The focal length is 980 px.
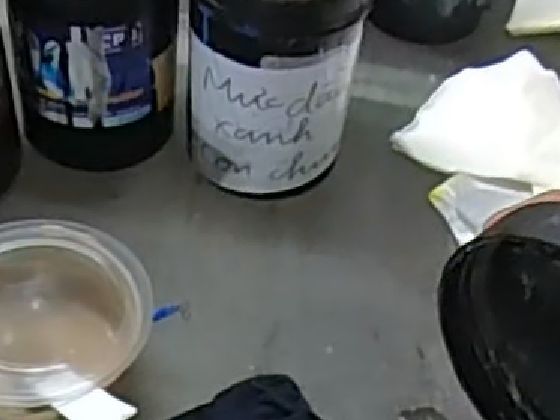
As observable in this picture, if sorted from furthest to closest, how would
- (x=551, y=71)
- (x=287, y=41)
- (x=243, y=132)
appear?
(x=551, y=71) → (x=243, y=132) → (x=287, y=41)

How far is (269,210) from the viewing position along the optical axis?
2.055 ft

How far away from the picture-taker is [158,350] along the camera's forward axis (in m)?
0.546

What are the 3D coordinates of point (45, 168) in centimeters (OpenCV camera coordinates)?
(-15.0, -2.6, 62.8)

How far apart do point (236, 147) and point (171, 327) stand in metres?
0.116

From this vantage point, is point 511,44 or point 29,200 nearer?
point 29,200

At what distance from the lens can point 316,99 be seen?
1.875ft

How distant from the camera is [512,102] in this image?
0.692 metres

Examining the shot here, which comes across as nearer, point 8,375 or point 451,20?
point 8,375

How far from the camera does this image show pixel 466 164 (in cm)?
65.4

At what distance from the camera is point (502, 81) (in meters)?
0.699

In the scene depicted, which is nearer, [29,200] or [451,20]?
[29,200]

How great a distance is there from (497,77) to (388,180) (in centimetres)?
12.4

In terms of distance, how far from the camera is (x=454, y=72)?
0.716 m

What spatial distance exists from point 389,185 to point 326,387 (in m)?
0.163

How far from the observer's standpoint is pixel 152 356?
1.782ft

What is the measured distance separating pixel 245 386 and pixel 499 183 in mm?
235

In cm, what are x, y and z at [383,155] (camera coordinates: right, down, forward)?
(6.9, -3.6, 66.1)

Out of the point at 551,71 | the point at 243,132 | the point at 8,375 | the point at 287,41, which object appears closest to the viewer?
the point at 8,375

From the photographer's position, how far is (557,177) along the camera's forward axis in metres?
0.642

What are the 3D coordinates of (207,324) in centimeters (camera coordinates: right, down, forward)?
(-4.2, 6.6, 56.3)

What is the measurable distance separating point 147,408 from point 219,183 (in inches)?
6.48

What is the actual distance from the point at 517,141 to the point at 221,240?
0.215 metres
